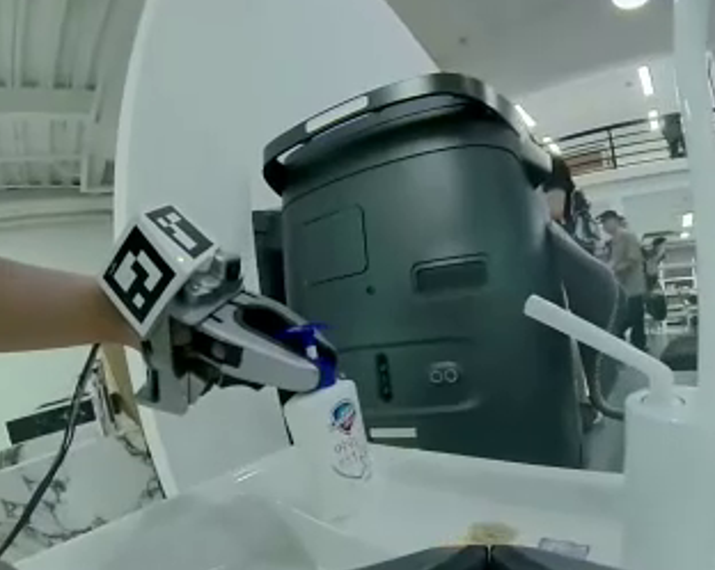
Locate a bottle with one point. Answer "missing" if you can't see it.
(x=342, y=431)
Along the optical axis, what's the offset from the spot at (x=315, y=378) to the spot at (x=232, y=113)? A rough figure will do. Don't use digits.
Four hundred ninety-two millimetres
From this vantage point, how far off is the spot at (x=491, y=108)? A rough figure will do. Don't use digits.
Five hundred fifty-two millimetres
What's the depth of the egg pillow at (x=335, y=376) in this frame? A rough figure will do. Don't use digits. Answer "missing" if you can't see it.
missing
